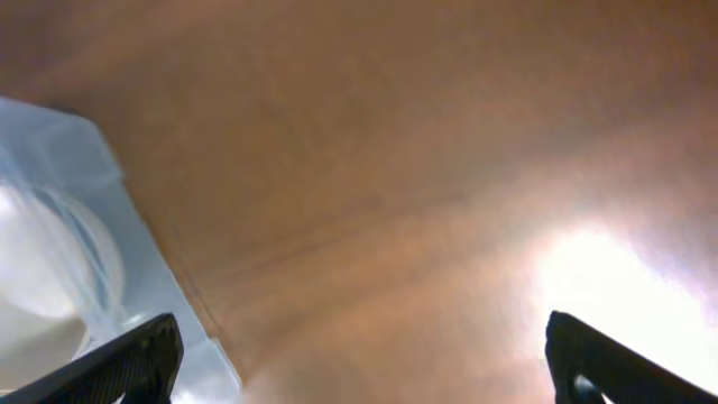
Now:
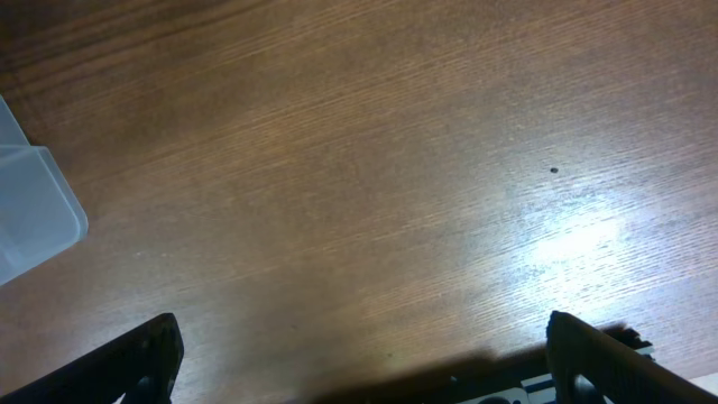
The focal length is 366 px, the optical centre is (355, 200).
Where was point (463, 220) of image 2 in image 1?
[504, 370]
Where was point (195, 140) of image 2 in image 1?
[314, 329]
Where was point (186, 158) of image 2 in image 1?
[308, 340]
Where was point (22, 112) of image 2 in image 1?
[201, 318]
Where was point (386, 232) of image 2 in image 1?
[449, 381]
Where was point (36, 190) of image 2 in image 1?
[208, 366]
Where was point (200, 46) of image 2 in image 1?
[315, 270]
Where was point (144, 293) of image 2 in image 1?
out of view
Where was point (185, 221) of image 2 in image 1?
[308, 381]
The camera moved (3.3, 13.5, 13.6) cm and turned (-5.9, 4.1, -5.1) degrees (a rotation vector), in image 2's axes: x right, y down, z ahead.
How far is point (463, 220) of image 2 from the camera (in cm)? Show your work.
Match in image 1: (504, 370)
Lens distortion: small
With the camera's turn undone = (504, 370) rotated by (5.9, -4.1, 5.1) degrees = (456, 333)
Parallax in y = 333 - 220 = 113 px
Pixels from centre = 333 - 200 = 133 px
Depth = (focal length * move down - pixels from centre * move ahead) / parallax = (366 * 13.5 - 133 * 13.6) / 113 = (4941 - 1808.8) / 113 = 3132.2 / 113 = 27.7 cm
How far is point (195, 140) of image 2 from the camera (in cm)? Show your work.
Match in image 1: (314, 329)
Lens distortion: small
With the camera's turn undone = (314, 329) rotated by (5.9, -4.1, 5.1) degrees = (279, 284)
Parallax in y = 284 - 140 = 144 px
Pixels from centre = 284 - 200 = 84 px
Depth = (focal length * move down - pixels from centre * move ahead) / parallax = (366 * 13.5 - 84 * 13.6) / 144 = (4941 - 1142.4) / 144 = 3798.6 / 144 = 26.4 cm
